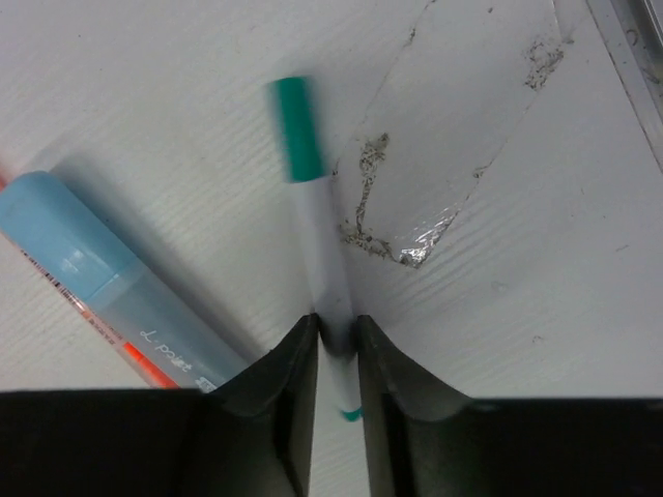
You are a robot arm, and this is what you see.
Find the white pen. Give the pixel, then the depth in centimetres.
(323, 280), 13.7 cm

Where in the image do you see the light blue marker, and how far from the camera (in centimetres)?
(104, 280), 13.0 cm

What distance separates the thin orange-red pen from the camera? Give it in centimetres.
15.2 cm

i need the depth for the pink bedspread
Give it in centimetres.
No pink bedspread in view, so I can't say.

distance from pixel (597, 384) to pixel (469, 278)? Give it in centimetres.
7.3 cm

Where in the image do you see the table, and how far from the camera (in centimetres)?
(539, 311), 15.1 cm

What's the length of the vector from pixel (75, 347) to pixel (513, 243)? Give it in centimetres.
16.8 cm

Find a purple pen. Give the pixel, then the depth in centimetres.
I can't answer that: there isn't a purple pen in the photo.

